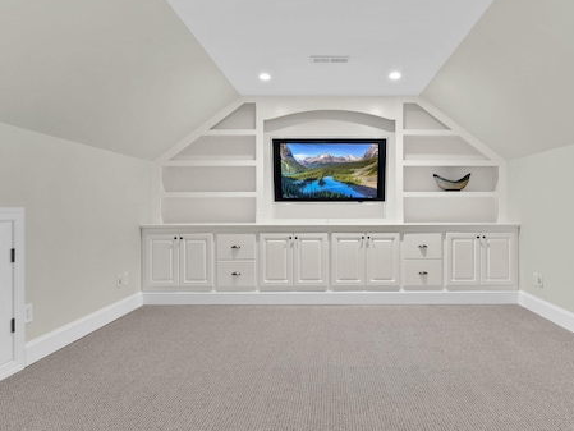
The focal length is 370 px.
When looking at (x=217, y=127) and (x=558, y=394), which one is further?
(x=217, y=127)

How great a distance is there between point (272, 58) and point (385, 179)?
2.00m

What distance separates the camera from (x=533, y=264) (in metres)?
3.55

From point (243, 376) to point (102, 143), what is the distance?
2.42 metres

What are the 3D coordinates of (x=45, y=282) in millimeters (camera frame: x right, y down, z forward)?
(-1737, 480, 2925)

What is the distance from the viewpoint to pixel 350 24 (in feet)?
8.72

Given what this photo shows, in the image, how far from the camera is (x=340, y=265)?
4044 millimetres

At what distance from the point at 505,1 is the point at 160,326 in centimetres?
369

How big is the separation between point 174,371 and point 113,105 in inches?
81.7

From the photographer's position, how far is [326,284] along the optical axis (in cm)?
408

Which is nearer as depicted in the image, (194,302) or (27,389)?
(27,389)

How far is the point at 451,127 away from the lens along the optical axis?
13.7ft

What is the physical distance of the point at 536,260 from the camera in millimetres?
3501

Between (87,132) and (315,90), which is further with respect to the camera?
(315,90)

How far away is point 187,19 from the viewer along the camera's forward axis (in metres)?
2.68

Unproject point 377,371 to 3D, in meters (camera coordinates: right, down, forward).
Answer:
(0.59, 1.00, 2.36)

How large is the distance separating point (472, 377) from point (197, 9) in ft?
9.79

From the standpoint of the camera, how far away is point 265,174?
15.1 feet

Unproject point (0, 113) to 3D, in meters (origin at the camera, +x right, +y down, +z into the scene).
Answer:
(-1.74, -0.63, 2.47)

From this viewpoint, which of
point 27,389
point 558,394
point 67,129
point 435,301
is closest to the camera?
point 558,394

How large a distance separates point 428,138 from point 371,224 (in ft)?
4.56

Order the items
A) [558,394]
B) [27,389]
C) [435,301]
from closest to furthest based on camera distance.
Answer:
1. [558,394]
2. [27,389]
3. [435,301]

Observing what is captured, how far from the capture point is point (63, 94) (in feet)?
8.65
